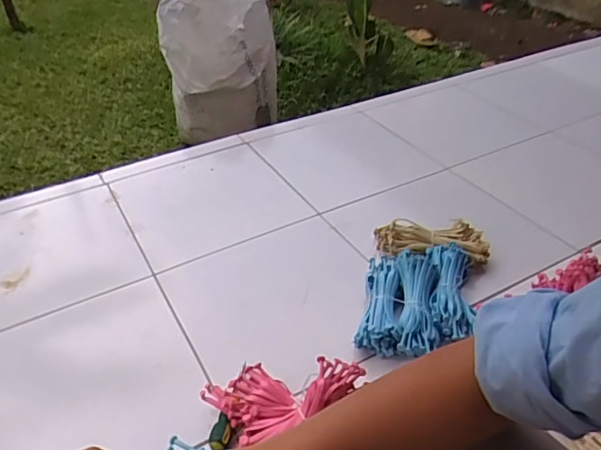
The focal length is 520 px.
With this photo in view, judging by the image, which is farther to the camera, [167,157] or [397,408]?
[167,157]

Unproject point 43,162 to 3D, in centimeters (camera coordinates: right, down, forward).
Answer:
(-88.7, -21.6, 180.6)

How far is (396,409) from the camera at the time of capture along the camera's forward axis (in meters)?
0.360

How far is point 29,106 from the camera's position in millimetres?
2073

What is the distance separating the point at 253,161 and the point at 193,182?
0.166 metres

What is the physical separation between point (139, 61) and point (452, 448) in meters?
2.403

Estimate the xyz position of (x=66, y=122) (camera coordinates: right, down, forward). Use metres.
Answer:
(-0.898, -0.391, 2.002)

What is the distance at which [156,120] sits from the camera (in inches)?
79.64

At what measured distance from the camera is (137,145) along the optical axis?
75.10 inches

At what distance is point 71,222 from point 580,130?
1.323 metres

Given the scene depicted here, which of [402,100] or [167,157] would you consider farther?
[402,100]

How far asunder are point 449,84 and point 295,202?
2.348 feet

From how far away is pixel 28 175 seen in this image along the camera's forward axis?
5.756 feet

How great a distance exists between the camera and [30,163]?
180.0cm

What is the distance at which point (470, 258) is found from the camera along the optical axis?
3.243 ft

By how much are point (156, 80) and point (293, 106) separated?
672 millimetres

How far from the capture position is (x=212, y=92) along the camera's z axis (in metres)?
1.598

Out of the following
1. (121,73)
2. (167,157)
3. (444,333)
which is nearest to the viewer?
(444,333)

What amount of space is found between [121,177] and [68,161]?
26.32 inches

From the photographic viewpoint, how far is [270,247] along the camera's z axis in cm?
109.6

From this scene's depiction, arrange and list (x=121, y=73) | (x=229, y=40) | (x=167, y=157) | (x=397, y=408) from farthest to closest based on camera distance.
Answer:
(x=121, y=73) → (x=229, y=40) → (x=167, y=157) → (x=397, y=408)

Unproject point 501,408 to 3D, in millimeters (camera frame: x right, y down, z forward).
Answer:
(130, 118, 337)

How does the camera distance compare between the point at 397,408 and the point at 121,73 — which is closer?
the point at 397,408
